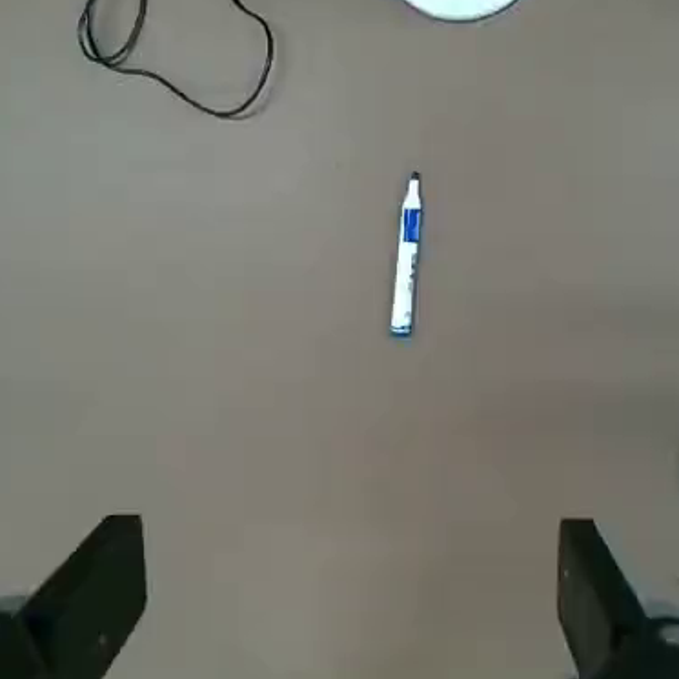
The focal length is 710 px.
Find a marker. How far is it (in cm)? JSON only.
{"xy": [412, 208], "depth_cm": 58.6}
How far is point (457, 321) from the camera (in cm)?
59.9
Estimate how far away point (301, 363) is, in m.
0.609
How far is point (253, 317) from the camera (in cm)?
60.7
